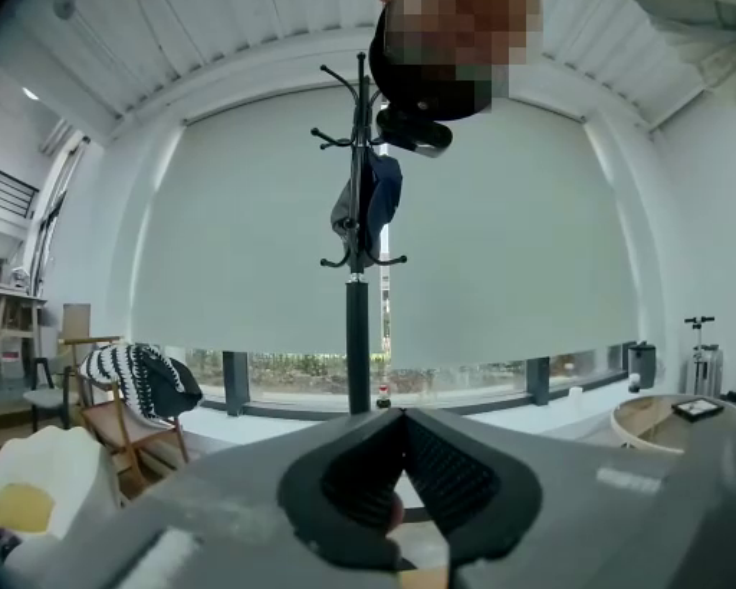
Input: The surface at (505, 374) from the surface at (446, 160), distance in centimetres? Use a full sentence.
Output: The 3D distance between the surface at (505, 374) and the surface at (446, 160) comes to 126.3 cm.
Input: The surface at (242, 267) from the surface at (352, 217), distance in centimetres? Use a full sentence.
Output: The 3D distance between the surface at (242, 267) and the surface at (352, 217) comes to 83.2 cm.
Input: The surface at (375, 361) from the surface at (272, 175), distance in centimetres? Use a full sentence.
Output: The 3D distance between the surface at (375, 361) and the surface at (272, 175) comes to 118.9 cm.
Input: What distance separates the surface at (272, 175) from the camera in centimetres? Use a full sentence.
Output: The distance between the camera and the surface at (272, 175) comes out to 112.6 cm.
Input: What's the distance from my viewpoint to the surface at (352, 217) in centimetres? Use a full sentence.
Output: The z-distance from the camera to the surface at (352, 217) is 49.5 cm.
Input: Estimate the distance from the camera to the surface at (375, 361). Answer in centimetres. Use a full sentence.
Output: Looking through the camera, the surface at (375, 361) is about 110.0 cm away.
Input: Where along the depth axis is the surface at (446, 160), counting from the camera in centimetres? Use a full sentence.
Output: The camera is separated from the surface at (446, 160) by 104.1 cm.
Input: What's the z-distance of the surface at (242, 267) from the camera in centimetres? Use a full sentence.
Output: The estimated depth of the surface at (242, 267) from the camera is 105.5 cm.
